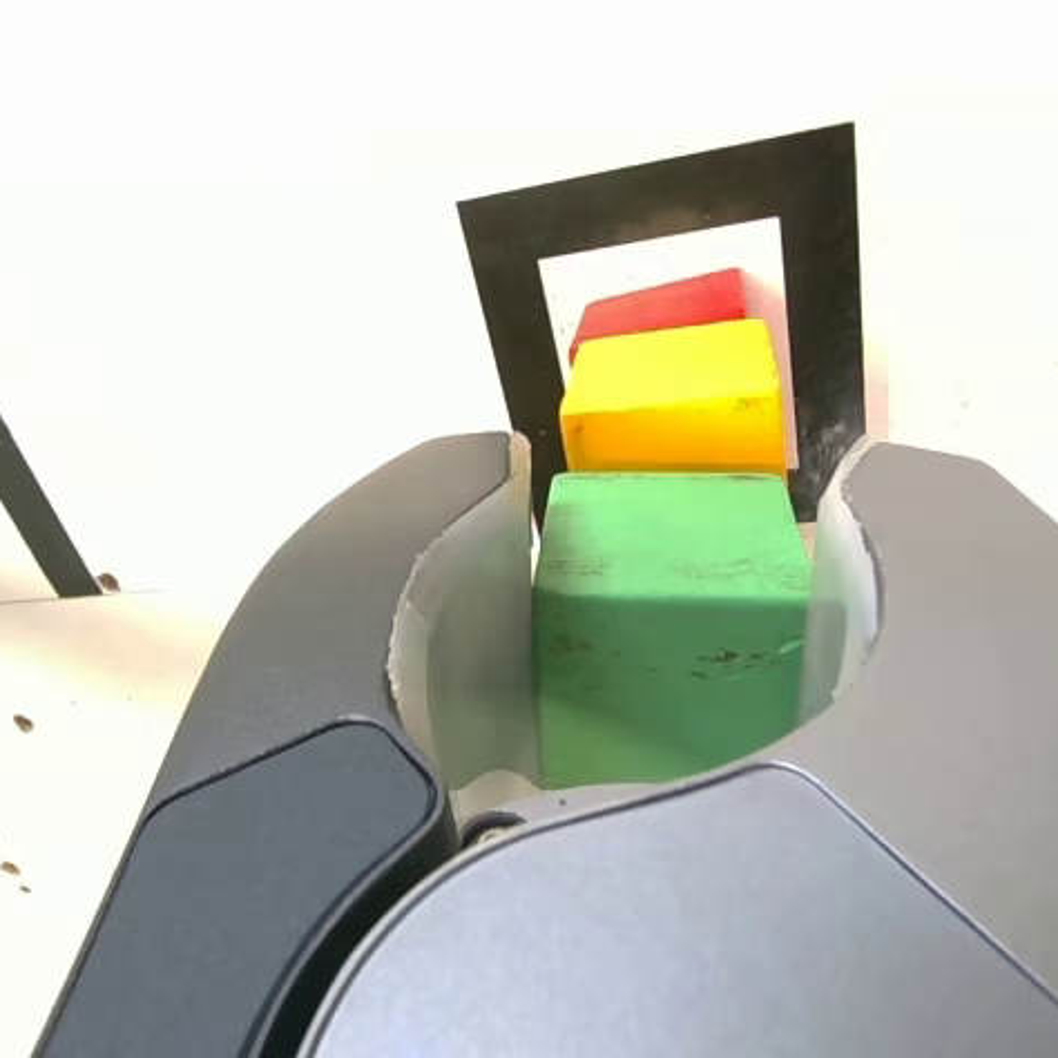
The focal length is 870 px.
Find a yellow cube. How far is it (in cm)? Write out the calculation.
Position in the image: (672, 398)
Opposite edges: (563, 397), (780, 397)
Size in pixels = 780 - 563 = 217 px
Physical size ~ 4.0 cm
Distance = focal length * physical size / size in pixels = 870 * 4.0 / 217 = 16.0 cm
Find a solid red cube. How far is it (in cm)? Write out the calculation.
Position in the image: (717, 297)
Opposite edges: (577, 333), (745, 290)
Size in pixels = sqrt((745 - 577)**2 + (333 - 290)**2) = 173 px
Physical size ~ 4.2 cm
Distance = focal length * physical size / size in pixels = 870 * 4.2 / 173 = 21.1 cm
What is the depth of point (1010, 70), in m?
0.189
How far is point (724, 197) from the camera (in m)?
0.213
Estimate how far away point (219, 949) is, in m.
0.059
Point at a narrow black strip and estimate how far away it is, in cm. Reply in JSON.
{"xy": [43, 523], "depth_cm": 30.9}
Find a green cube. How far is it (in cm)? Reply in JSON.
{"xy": [672, 576], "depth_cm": 12.3}
